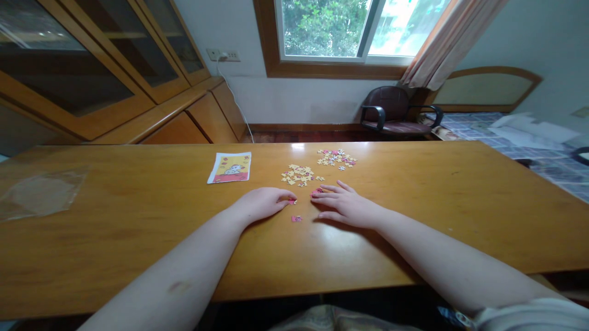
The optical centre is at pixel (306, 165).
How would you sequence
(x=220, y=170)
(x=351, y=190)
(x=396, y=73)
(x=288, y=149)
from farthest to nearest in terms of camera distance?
(x=396, y=73)
(x=288, y=149)
(x=220, y=170)
(x=351, y=190)

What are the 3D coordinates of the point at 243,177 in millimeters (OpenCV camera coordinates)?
(-179, 47, 412)

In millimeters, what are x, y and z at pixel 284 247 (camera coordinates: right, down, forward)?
(-41, 212, 279)

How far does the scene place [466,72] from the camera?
4.181 ft

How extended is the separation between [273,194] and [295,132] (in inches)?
65.96

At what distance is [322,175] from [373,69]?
1614 millimetres

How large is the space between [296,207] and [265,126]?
1.731 m

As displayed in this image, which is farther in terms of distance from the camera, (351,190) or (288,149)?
(288,149)

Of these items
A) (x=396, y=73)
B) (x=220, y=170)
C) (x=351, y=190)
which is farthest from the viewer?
(x=396, y=73)

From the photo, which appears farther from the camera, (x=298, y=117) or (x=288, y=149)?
(x=298, y=117)

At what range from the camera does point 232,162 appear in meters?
0.460

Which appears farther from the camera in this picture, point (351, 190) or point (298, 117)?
point (298, 117)

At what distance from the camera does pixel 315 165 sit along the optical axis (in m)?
0.456

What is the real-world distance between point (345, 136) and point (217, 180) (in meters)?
1.714

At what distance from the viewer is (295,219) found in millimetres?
322

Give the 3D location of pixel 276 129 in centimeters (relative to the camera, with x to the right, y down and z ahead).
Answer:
(-37.9, -61.1, 182.1)

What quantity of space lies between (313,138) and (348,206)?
65.17 inches

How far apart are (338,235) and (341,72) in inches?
67.03

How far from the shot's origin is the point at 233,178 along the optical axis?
0.410 m

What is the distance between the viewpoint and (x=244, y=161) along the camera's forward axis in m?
0.463

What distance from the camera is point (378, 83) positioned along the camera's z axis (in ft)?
4.790

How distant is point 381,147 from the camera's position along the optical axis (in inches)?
21.64

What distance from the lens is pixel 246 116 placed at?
5.396 ft
